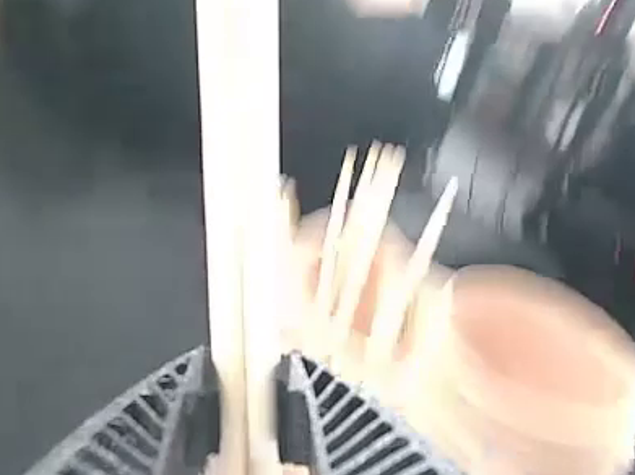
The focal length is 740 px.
(1) I want the one farther from the camera, the surface at column 5, row 120 or the surface at column 5, row 404.
Solution: The surface at column 5, row 120
(2) How far away does the surface at column 116, row 240 sit from the point where this was shot?
Solution: 485 mm
(3) Which one is deeper in the image, the surface at column 34, row 380 or the surface at column 184, row 329?
Solution: The surface at column 184, row 329
(4) How far does the camera sit from the surface at column 95, row 329?
Solution: 420 mm
(5) Report the depth value at the surface at column 36, row 308.
Solution: 419 mm
(6) How far do you reckon the surface at column 184, row 329 is from the surface at column 36, row 308?
Solution: 85 mm
